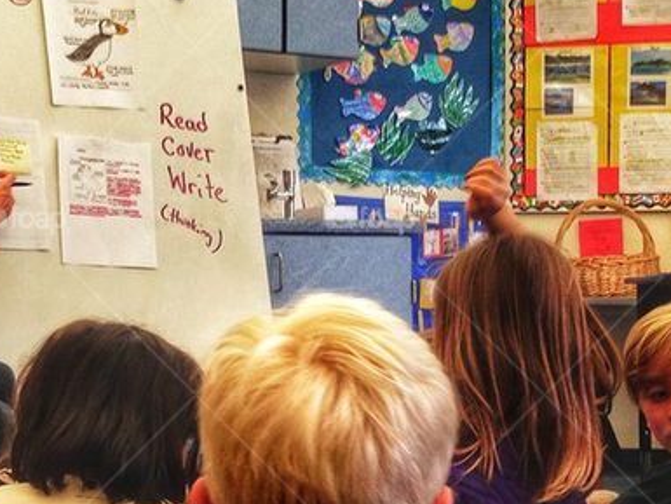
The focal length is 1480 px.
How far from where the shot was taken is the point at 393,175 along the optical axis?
5286mm

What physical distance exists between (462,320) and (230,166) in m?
1.34

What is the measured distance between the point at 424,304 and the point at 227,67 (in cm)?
192

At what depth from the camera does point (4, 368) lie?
107 inches

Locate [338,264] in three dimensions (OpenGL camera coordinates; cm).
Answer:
(1, -4, -432)

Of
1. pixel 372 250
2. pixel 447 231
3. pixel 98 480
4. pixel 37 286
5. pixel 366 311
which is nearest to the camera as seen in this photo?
pixel 366 311

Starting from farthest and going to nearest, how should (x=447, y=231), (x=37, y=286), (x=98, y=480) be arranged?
(x=447, y=231), (x=37, y=286), (x=98, y=480)

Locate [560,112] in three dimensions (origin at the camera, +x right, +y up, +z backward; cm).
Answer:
(82, 51, -547)

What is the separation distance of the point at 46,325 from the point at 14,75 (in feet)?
1.69

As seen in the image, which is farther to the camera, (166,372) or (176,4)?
(176,4)

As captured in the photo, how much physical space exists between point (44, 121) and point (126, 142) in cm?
18

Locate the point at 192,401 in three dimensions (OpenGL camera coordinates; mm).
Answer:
(-171, -180, -1770)

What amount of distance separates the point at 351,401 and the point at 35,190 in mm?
2125

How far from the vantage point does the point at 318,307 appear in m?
1.04

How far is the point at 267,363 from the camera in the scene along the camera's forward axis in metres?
0.98

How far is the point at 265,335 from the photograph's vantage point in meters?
1.02

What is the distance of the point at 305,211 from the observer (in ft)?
14.8

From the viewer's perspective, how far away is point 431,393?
3.28 feet

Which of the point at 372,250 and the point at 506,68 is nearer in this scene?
the point at 372,250

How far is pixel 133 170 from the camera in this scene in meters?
3.12

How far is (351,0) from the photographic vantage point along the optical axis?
482 centimetres

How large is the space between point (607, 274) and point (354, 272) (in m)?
1.00
